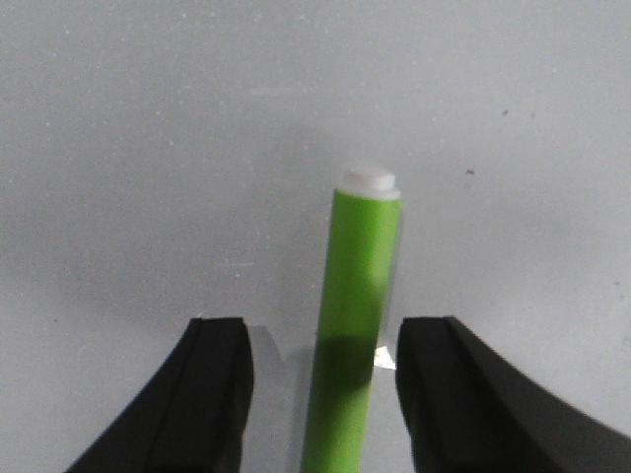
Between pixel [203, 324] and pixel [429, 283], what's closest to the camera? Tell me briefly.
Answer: Looks like pixel [203, 324].
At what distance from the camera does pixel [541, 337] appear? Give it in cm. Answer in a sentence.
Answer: The depth is 12.9 cm.
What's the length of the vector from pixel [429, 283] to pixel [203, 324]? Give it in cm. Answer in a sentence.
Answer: That's roughly 5.8 cm.
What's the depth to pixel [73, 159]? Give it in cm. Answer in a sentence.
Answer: I'd estimate 12.2 cm.
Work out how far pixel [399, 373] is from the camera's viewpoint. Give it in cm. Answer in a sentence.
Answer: It's 10.8 cm away.
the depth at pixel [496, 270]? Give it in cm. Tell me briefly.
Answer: Close to 12.5 cm.
